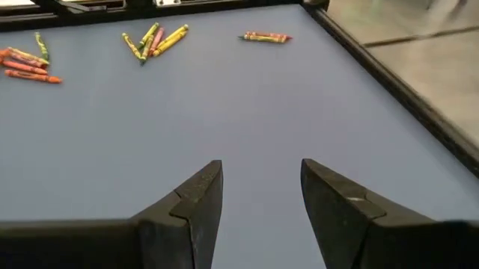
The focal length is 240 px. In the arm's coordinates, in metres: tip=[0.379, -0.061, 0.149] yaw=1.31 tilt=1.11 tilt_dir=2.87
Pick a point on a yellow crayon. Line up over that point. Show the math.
Yellow crayon: at (129, 41)
Where the gripper would land: (246, 266)
Offset right in the picture ≈ -0.211 m
Offset up in the picture ≈ 0.367 m
Picture right, in the arm's axes = (cos(yaw), sin(yaw)) = (cos(1.31), sin(1.31)) = (0.258, 0.966)
Picture up, in the arm's axes = (-sin(yaw), cos(yaw)) = (-0.966, 0.258)
Move = offset right × picture right + offset up × picture up = -0.211 × (0.258, 0.966) + 0.367 × (-0.966, 0.258) = (-0.409, -0.109) m
New position = tip + move = (0.379, -0.061) + (-0.409, -0.109) = (-0.030, -0.170) m
Length of the move = √((-0.409)² + (-0.109)²) = 0.423 m
Lined up to begin with (within 0.02 m)? 0.423 ≥ 0.02, so no
